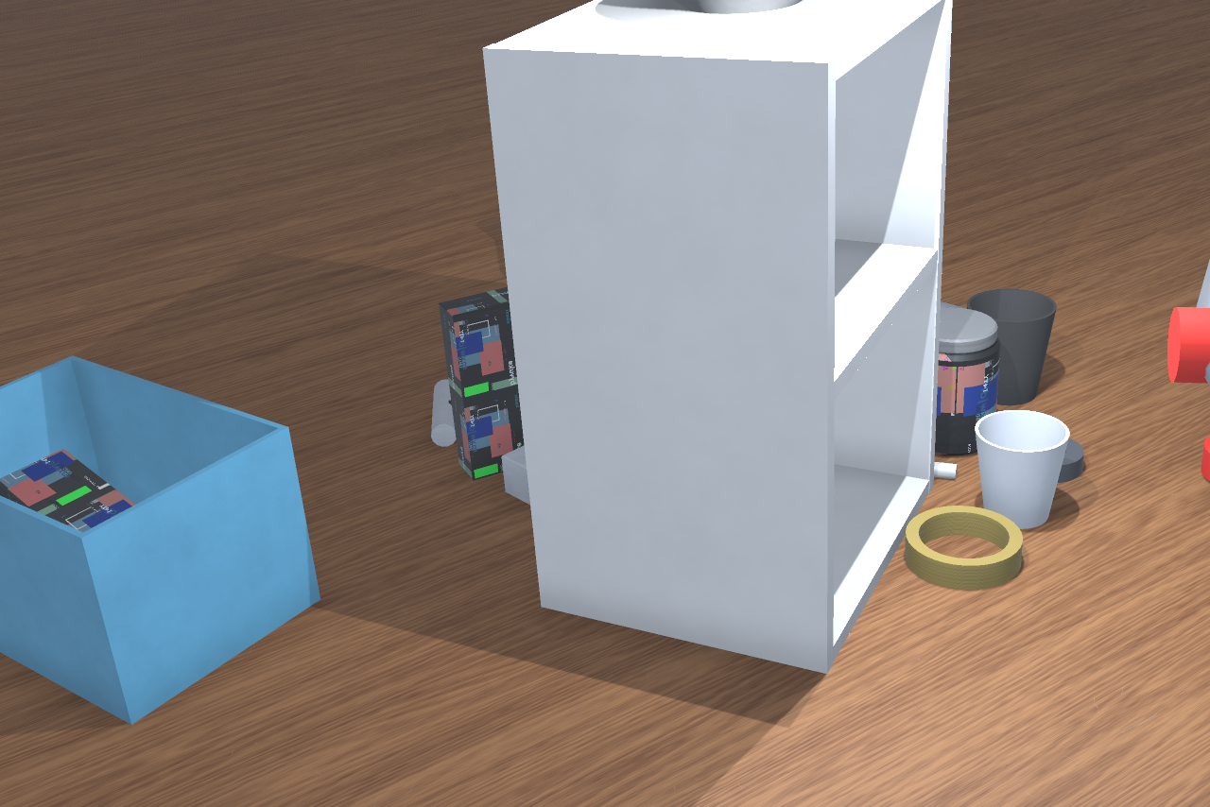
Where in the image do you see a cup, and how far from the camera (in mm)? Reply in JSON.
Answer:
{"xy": [1019, 472], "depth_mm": 1240}

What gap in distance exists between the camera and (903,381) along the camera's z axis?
51.27 inches

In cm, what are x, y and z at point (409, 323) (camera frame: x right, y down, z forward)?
(-24.6, -10.1, 180.1)

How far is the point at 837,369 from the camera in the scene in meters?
1.029

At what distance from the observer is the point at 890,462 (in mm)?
1344

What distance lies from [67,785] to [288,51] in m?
2.577

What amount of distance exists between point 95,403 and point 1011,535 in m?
0.842

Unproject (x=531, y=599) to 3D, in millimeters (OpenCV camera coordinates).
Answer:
(-63, 169, 1227)

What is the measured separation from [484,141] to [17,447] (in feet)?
4.492

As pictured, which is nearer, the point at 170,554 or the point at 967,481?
the point at 170,554

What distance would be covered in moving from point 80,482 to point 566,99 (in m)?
0.548

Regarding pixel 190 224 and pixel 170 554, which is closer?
pixel 170 554

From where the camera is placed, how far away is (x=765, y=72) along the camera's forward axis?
919 millimetres

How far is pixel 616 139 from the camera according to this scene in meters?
0.989

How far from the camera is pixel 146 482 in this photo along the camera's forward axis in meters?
1.341

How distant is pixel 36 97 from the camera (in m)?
3.092

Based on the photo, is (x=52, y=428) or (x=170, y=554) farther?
(x=52, y=428)

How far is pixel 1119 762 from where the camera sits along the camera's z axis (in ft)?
3.268
